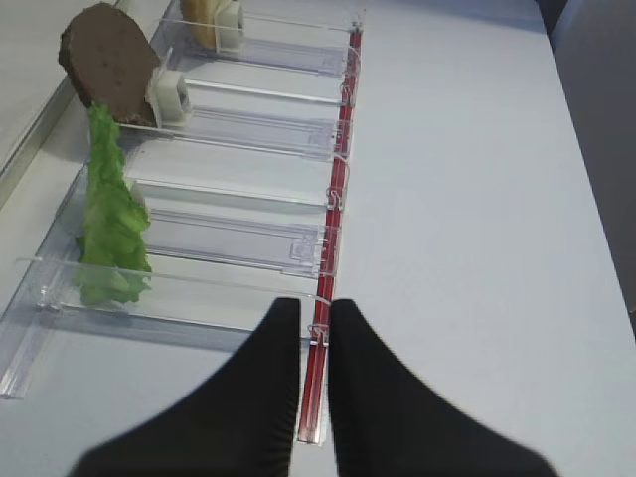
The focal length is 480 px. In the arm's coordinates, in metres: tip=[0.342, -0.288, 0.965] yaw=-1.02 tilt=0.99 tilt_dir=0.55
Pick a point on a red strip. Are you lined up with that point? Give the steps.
Red strip: pixel (333, 214)
Spot straight below the gripper: (317, 450)
Error right in the picture: about 0.012 m
Error up in the picture: about 0.158 m
Picture right, in the arm's axes = (cos(yaw), sin(yaw)) = (cos(-1.02), sin(-1.02)) = (0.523, -0.852)
Picture up, in the arm's axes = (-sin(yaw), cos(yaw)) = (0.852, 0.523)
Move = error right * picture right + error up * picture up = 0.012 * (0.523, -0.852) + 0.158 * (0.852, 0.523) = (0.141, 0.072) m
Goal = tip + move = (0.342, -0.288) + (0.141, 0.072) = (0.483, -0.216) m
Length of the move = sqrt(0.141^2 + 0.072^2) = 0.158 m
Lined up (within 0.02 m)? 0.158 >= 0.02, so no
